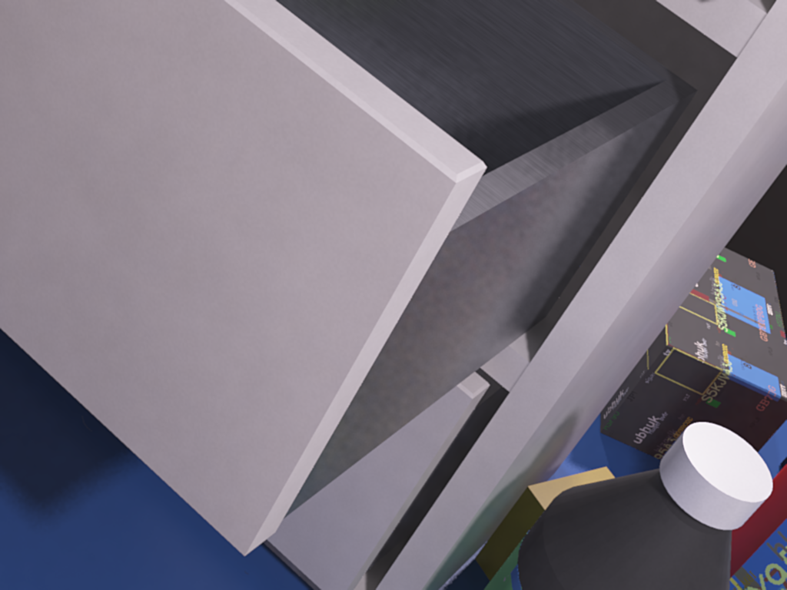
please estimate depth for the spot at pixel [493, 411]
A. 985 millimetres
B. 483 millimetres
B
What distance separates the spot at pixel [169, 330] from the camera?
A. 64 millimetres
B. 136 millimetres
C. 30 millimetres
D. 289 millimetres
D
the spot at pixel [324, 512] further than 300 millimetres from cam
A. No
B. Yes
B
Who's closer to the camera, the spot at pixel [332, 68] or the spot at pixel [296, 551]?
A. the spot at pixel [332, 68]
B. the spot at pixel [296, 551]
A
